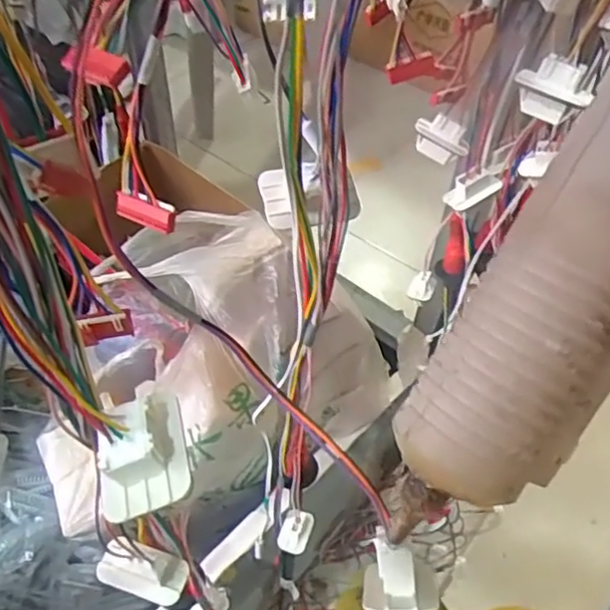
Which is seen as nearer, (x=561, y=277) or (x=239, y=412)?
(x=561, y=277)

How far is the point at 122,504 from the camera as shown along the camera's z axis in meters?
0.20

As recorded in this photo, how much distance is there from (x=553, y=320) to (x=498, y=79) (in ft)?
0.94

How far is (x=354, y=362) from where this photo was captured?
58.3 cm

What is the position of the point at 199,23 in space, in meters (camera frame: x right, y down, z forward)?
(-0.042, -0.113, 0.248)

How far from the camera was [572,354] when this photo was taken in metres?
0.16

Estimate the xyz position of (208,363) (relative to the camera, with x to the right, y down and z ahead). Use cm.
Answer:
(-7.6, 4.6, 49.1)

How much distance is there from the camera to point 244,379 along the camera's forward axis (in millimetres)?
502

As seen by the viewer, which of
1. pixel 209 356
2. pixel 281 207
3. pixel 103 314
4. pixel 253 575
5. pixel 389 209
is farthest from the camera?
pixel 389 209

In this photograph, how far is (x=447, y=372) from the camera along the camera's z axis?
6.66 inches

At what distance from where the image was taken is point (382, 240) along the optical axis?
122.1 cm

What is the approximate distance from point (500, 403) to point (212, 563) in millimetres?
443

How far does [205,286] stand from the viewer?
0.49 m

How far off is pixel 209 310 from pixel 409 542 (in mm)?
534

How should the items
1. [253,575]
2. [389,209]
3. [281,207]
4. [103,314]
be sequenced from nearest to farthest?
1. [103,314]
2. [281,207]
3. [253,575]
4. [389,209]

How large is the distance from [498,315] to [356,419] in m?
0.47

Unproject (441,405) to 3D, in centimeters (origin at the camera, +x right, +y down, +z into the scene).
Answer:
(3.6, 2.7, 16.6)

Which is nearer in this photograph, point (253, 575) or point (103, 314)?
point (103, 314)

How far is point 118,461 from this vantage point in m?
0.19

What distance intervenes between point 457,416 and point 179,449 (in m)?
0.09

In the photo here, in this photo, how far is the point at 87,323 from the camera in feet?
0.73

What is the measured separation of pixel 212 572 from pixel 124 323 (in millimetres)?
374
